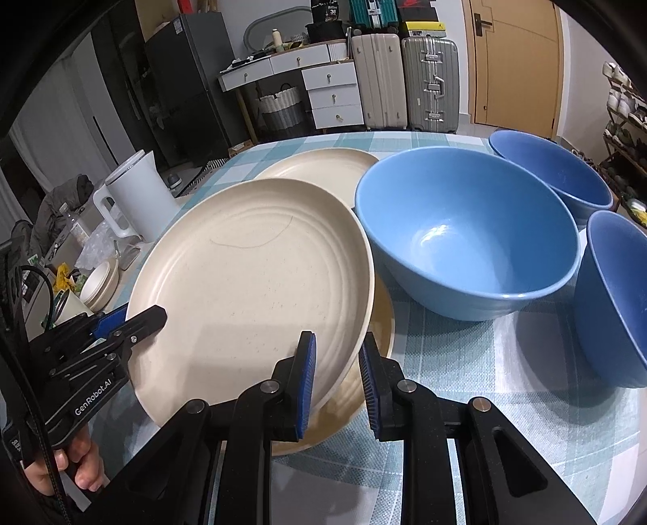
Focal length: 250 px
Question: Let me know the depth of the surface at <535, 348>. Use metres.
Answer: approximately 0.146 m

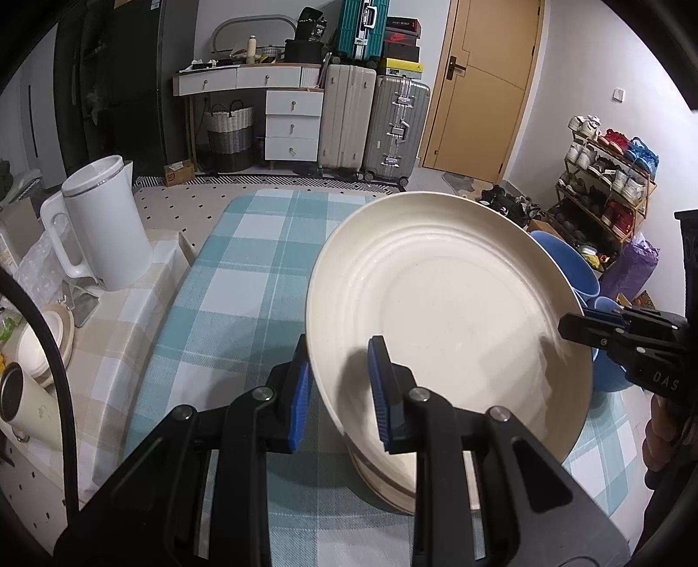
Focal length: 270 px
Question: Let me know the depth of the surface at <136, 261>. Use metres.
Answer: approximately 0.400 m

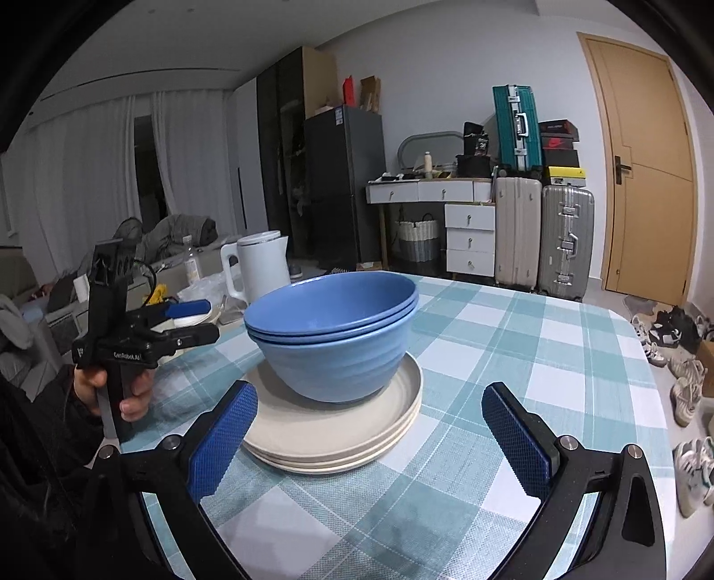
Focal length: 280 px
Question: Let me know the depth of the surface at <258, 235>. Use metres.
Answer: approximately 0.726 m

